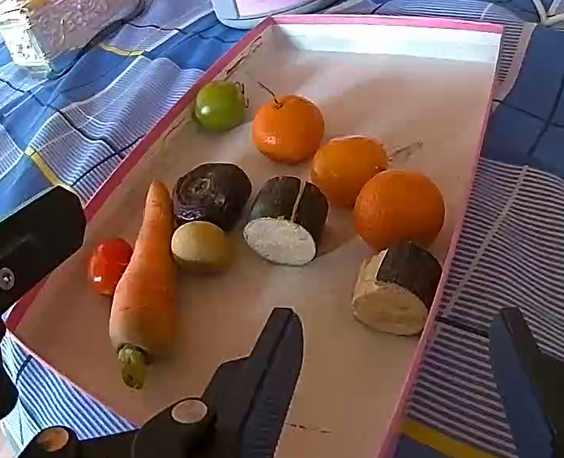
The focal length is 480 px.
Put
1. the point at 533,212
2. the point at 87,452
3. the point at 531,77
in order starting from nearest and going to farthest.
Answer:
1. the point at 87,452
2. the point at 533,212
3. the point at 531,77

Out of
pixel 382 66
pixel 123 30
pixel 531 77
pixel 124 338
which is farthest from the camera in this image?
pixel 123 30

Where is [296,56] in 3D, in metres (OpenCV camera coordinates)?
(0.008, -0.132, 0.356)

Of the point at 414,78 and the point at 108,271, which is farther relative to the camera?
the point at 414,78

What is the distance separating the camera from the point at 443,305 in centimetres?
19.1

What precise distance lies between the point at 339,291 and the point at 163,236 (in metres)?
0.09

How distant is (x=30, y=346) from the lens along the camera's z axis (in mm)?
214

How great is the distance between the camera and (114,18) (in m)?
0.54

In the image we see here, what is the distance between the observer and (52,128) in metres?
0.39

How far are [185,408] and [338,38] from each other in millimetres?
315

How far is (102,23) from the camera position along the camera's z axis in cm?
52.9

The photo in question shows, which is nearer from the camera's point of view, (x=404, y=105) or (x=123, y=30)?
(x=404, y=105)

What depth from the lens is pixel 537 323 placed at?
175mm

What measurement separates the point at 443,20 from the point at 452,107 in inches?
2.87

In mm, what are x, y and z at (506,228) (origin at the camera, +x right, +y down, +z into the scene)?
(105, 1, 210)

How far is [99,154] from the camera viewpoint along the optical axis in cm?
32.7

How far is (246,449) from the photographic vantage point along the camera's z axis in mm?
77

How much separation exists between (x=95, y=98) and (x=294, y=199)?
30.4cm

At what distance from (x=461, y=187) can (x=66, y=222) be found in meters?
0.18

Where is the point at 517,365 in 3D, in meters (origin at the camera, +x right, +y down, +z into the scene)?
(0.047, 0.029, 0.087)

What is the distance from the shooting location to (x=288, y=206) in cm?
20.6

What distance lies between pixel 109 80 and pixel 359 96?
273 mm

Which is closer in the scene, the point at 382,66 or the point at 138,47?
the point at 382,66
